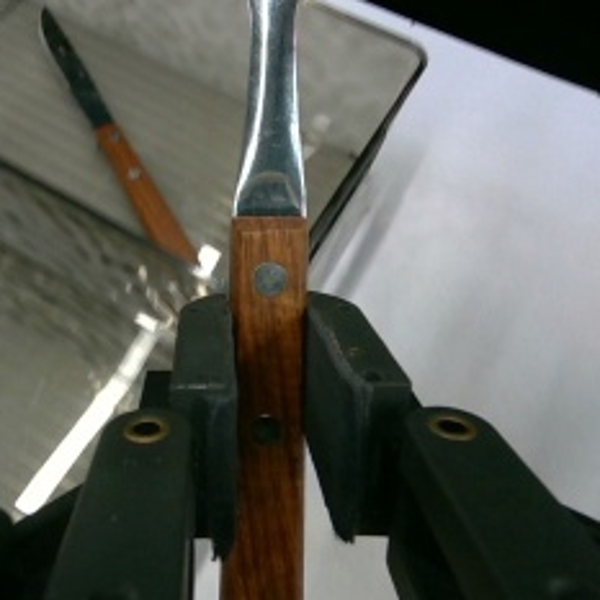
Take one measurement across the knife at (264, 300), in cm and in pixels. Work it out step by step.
True size ~ 1.2 cm
Opposite edges: (229, 300), (304, 301)
Size in pixels = sqrt((304 - 229)**2 + (301 - 300)**2) = 75 px
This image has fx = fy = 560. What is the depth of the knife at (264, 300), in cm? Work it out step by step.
Depth = focal length * true size / size in pixels = 560 * 1.2 / 75 = 9.0 cm
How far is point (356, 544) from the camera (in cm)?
22.5
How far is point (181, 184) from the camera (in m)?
0.297
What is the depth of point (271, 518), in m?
0.093
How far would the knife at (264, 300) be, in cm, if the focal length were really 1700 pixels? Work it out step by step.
Depth = focal length * true size / size in pixels = 1700 * 1.2 / 75 = 27.2 cm
